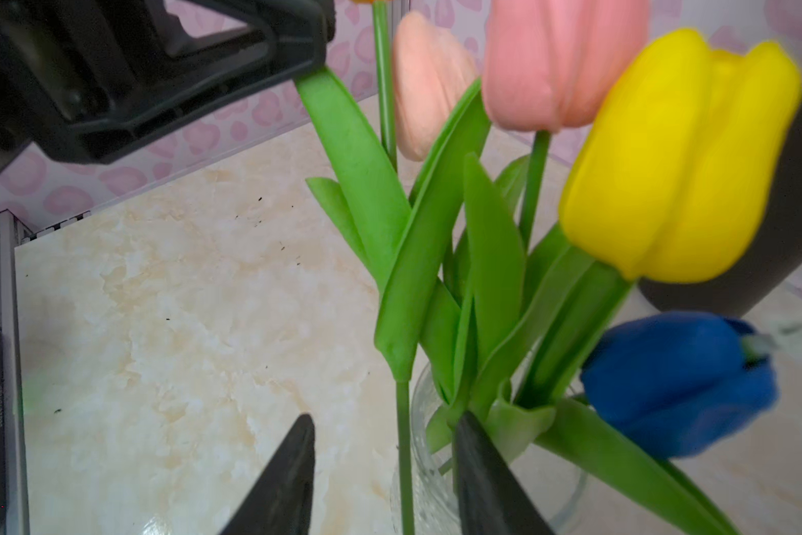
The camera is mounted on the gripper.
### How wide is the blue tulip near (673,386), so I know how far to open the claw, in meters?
Best guess: 0.036 m.

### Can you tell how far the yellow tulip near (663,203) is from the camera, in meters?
Close to 0.062 m.

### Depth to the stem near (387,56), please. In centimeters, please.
Roughly 10.8 cm from the viewpoint.

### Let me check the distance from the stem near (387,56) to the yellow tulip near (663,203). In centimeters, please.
Best guess: 8.3 cm.

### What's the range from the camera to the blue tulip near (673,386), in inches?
I'd say 3.2 in.

